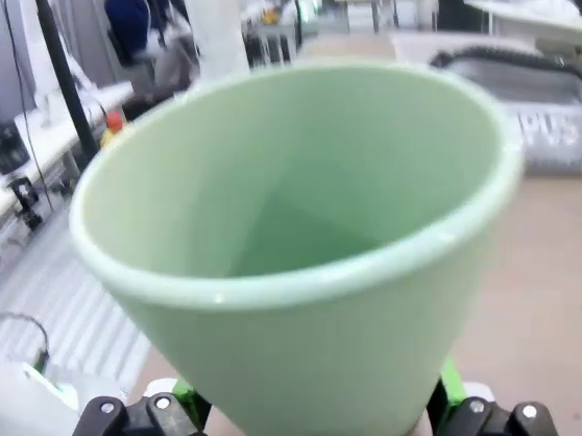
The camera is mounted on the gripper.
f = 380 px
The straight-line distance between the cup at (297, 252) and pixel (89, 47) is 407.9 centimetres.
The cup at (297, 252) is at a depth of 12.9 centimetres.
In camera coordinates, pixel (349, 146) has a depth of 10.4 centimetres.
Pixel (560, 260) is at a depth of 23.2 centimetres.
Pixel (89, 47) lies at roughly 318.6 centimetres from the camera.
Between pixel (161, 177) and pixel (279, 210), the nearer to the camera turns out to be pixel (161, 177).
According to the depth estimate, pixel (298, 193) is 11.5 centimetres from the camera.
